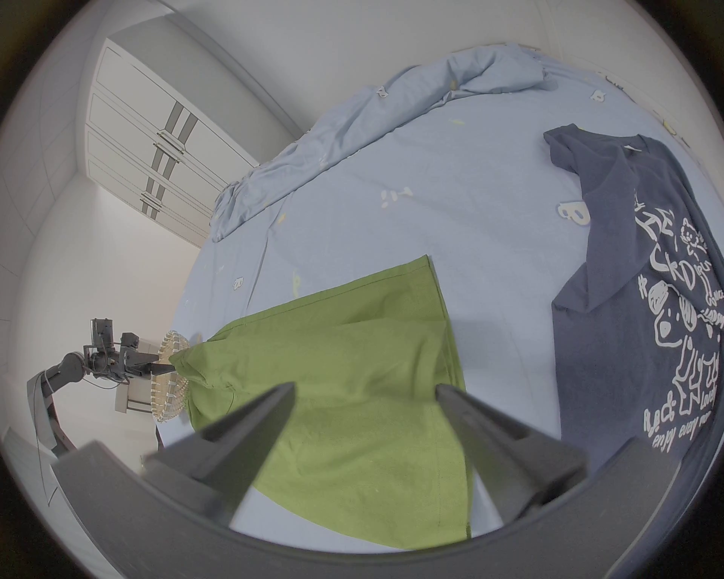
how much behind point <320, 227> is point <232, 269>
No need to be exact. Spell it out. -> One hundred sixty-five millimetres.
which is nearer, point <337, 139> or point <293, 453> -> Point <293, 453>.
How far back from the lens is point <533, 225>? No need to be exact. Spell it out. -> One hundred forty-nine millimetres.
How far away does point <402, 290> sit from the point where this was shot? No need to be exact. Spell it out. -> One hundred ninety-four millimetres.
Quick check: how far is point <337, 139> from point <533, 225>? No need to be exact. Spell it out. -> Four hundred sixty-two millimetres.
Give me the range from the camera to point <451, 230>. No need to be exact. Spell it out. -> One hundred ninety-six millimetres.
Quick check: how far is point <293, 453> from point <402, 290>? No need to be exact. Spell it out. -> Two hundred four millimetres.
